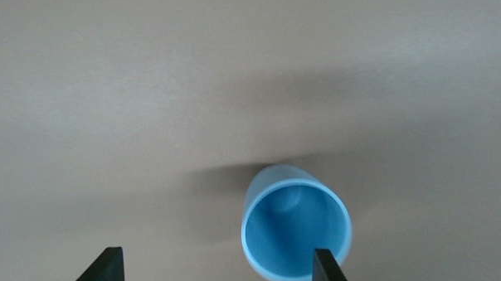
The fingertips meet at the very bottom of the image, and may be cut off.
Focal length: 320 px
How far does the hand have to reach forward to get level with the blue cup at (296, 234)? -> 0.12m.
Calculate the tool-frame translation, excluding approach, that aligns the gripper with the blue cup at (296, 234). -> 0.06m right, 0.03m down.
